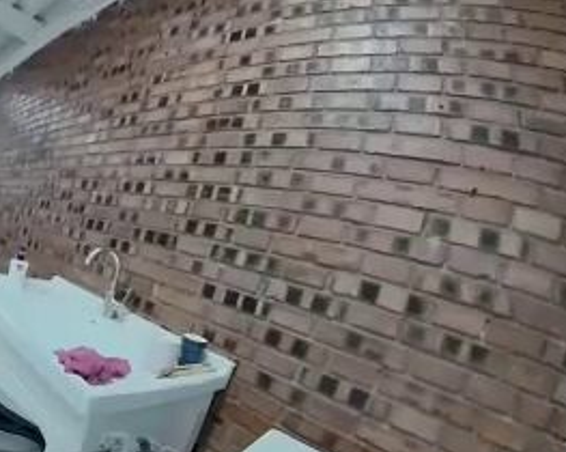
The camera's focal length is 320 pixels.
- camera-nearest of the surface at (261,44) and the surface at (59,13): The surface at (261,44).
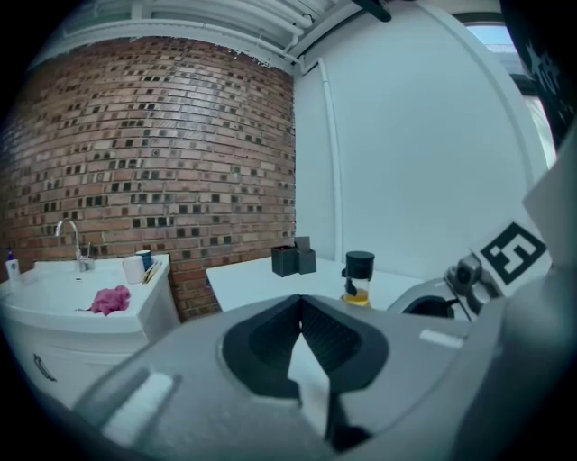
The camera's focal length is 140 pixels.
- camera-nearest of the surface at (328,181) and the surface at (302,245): The surface at (302,245).
